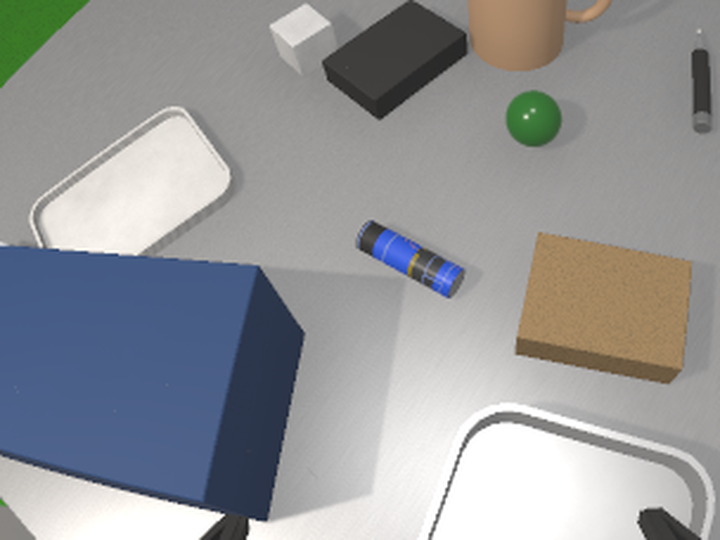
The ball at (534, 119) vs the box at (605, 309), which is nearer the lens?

The box.

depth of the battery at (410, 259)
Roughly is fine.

Approx. 41 centimeters.

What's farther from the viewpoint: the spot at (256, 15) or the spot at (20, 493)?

The spot at (256, 15).

